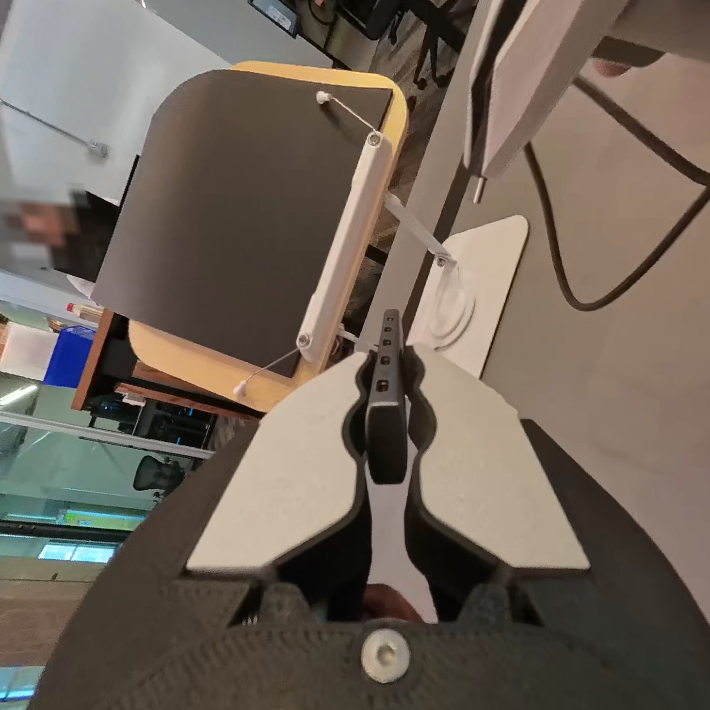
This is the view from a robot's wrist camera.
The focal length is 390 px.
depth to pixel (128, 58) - 160 inches
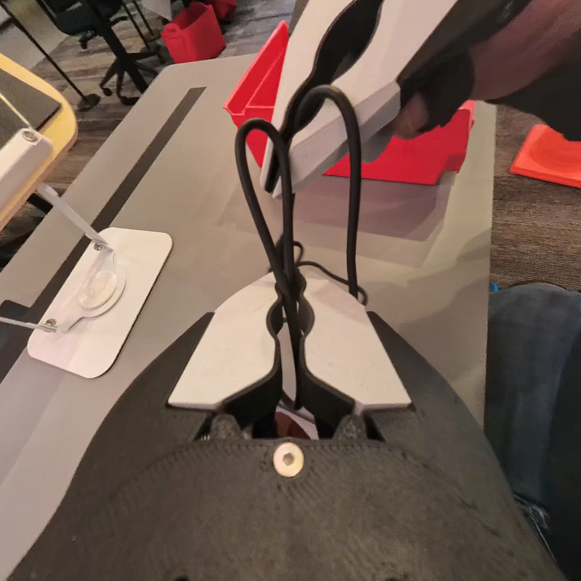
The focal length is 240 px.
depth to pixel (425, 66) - 3 inches
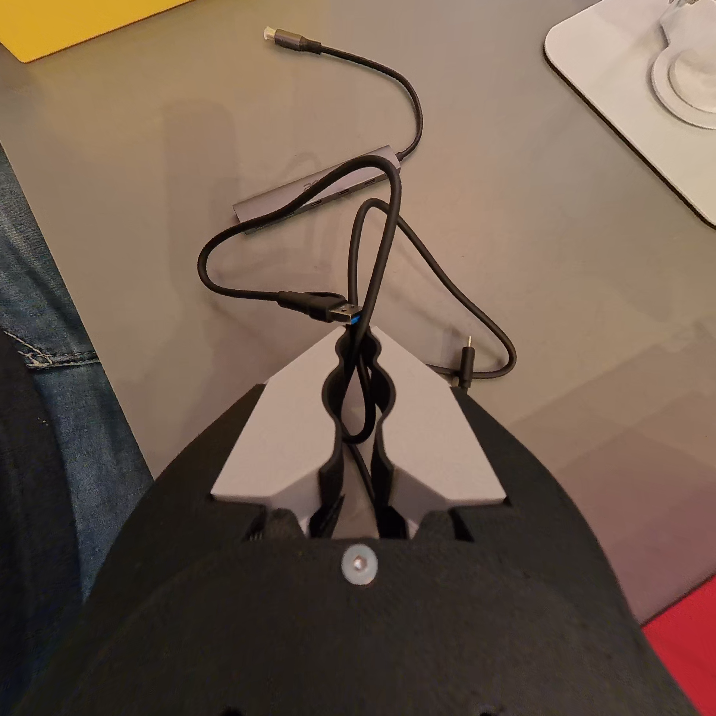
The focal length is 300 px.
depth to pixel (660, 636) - 6 inches
